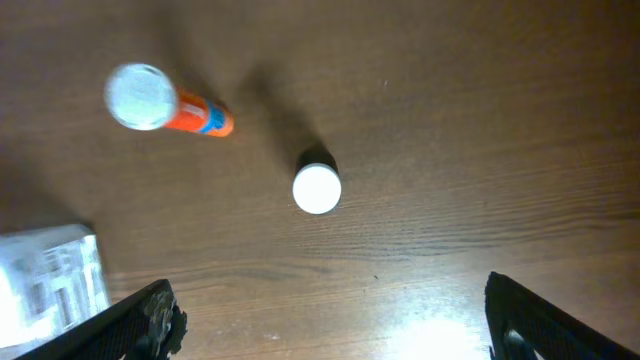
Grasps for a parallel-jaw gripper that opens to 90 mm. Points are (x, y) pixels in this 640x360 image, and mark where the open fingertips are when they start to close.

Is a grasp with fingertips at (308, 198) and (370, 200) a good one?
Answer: No

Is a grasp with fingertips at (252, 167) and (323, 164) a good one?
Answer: No

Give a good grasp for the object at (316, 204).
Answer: [[281, 183], [352, 184]]

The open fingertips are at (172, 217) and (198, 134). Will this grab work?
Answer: No

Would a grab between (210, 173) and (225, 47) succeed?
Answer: No

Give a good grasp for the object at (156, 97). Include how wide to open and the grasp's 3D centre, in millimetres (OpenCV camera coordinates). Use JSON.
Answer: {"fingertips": [[152, 147], [177, 61]], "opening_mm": 56, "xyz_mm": [-95, -46, 202]}

